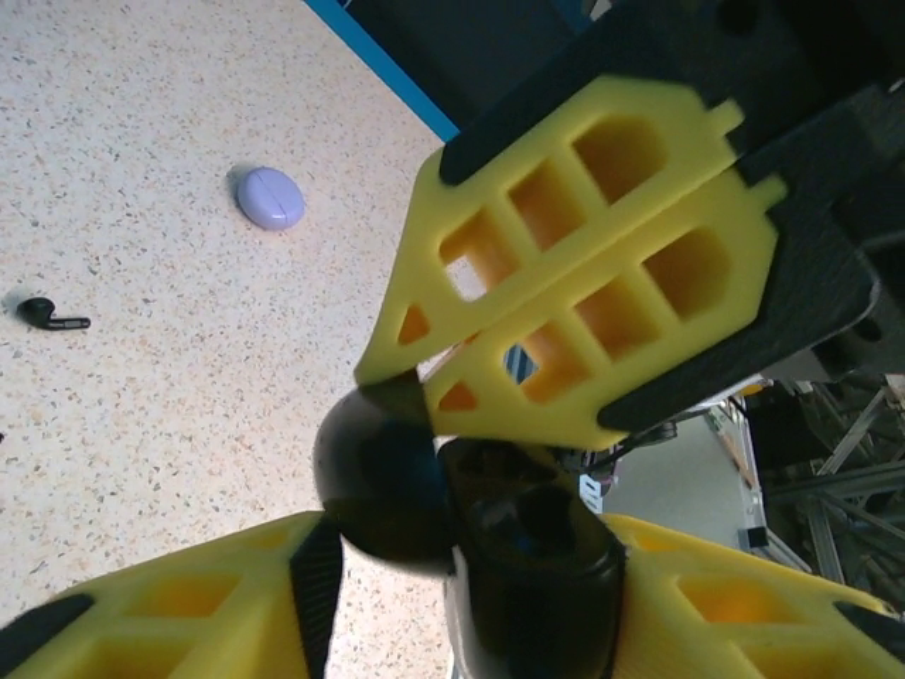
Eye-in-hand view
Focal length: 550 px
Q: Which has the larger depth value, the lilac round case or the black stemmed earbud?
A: The lilac round case.
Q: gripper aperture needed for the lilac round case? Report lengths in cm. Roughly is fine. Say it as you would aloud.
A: Five centimetres.
